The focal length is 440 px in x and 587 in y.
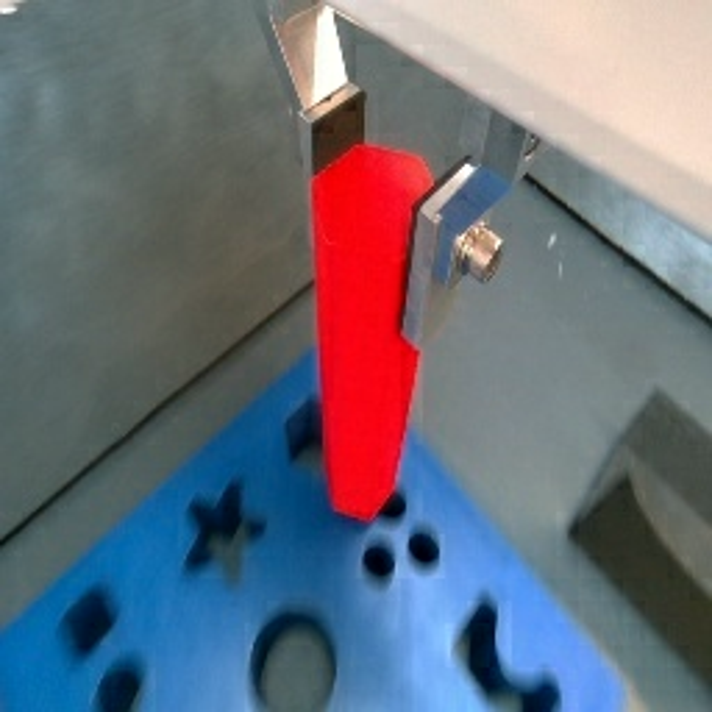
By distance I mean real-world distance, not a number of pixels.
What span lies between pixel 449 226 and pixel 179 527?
20.3 centimetres

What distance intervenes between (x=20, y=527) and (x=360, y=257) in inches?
11.43

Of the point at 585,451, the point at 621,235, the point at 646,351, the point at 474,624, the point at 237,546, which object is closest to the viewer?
the point at 474,624

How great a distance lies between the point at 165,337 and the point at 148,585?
13.9 centimetres

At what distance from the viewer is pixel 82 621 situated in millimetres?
231

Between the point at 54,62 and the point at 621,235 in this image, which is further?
the point at 621,235

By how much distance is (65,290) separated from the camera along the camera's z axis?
11.06 inches

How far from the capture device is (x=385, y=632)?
0.224 meters

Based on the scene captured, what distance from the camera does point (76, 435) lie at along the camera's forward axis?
0.956 feet

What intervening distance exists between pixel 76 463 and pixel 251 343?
0.458 ft

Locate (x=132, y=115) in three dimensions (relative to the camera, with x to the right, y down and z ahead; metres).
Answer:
(-0.146, -0.124, 0.292)

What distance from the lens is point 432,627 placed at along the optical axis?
22.6 cm

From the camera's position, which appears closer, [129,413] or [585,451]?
[129,413]

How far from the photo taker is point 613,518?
0.266 metres

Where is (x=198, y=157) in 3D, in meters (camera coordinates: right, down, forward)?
(-0.109, -0.111, 0.318)

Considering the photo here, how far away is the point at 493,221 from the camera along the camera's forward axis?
44.8cm

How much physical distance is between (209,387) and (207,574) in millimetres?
133

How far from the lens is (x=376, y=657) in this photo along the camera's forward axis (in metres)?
0.218

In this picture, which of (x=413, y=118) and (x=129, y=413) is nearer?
(x=129, y=413)

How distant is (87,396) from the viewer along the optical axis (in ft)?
0.962

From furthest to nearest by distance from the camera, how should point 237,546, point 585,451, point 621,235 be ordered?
point 621,235
point 585,451
point 237,546

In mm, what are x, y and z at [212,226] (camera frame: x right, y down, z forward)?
(-102, -75, 329)

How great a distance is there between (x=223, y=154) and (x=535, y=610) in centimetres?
30.7
